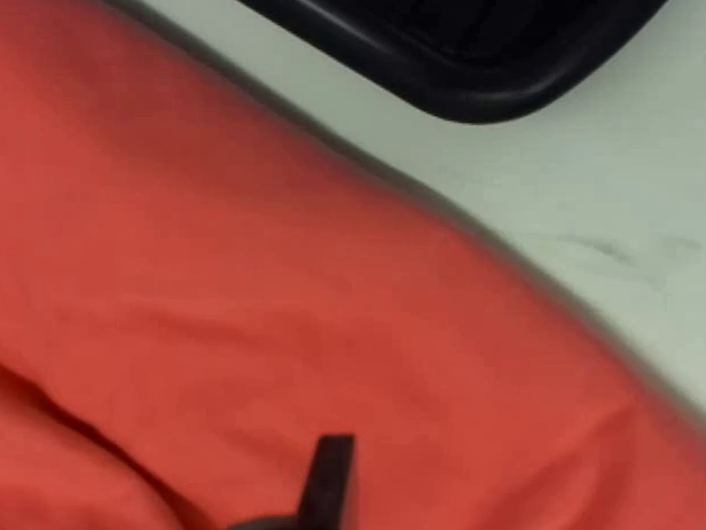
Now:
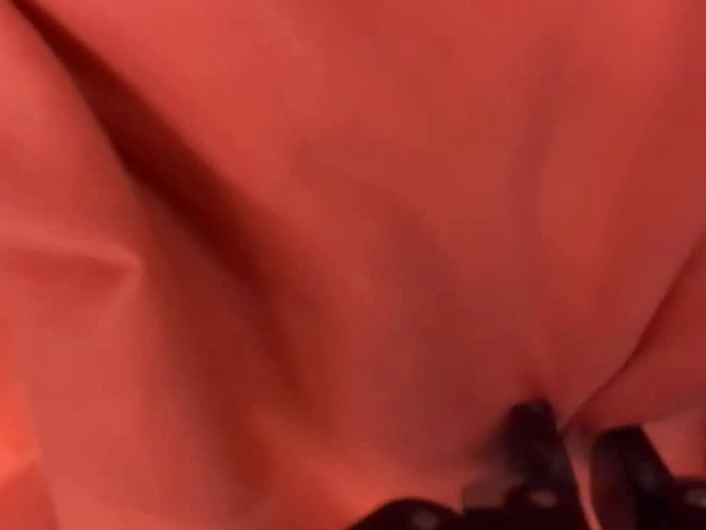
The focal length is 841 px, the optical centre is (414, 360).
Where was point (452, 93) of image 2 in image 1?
[365, 506]
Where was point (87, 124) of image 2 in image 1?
out of view
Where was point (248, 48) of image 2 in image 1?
[262, 493]
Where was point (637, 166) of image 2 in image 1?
out of view
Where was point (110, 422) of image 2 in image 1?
out of view
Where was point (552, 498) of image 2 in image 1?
on the gripper
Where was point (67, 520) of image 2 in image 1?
out of view
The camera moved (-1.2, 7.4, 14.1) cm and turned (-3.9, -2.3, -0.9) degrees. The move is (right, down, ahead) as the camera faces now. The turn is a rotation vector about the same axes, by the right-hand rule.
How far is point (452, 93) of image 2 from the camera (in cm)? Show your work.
In image 1: (365, 506)
Lens distortion: small
Without the rotation = (365, 506) rotated by (3.9, 2.3, 0.9) degrees = (397, 447)
Disparity in y = 447 - 93 = 354 px
Pixels from centre = 447 - 360 = 87 px
Depth = (focal length * move down - pixels from centre * move ahead) / disparity = (841 * 7.4 - 87 * 14.1) / 354 = (6223.4 - 1226.7) / 354 = 4996.7 / 354 = 14.1 cm
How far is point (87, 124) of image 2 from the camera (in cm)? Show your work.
In image 1: out of view, so can't triangulate
Depth: about 13.2 cm
